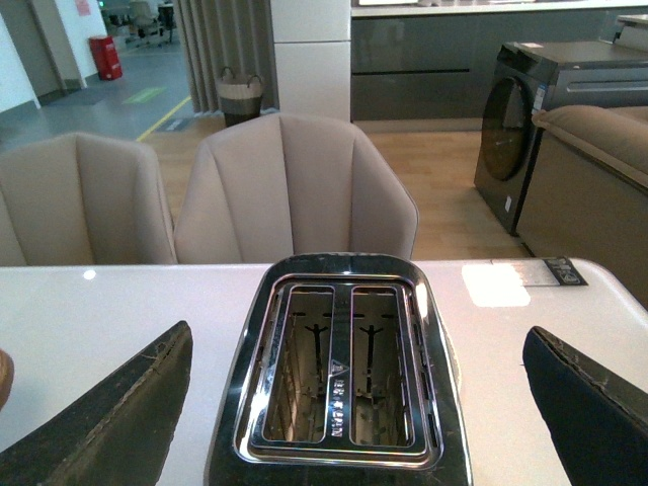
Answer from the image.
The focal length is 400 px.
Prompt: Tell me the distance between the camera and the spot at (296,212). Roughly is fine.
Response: about 0.90 m

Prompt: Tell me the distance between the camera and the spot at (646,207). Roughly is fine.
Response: about 1.23 m

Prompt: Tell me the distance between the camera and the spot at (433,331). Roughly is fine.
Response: about 0.30 m

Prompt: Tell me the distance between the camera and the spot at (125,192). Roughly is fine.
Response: about 0.79 m

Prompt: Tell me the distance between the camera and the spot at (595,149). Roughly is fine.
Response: about 1.40 m

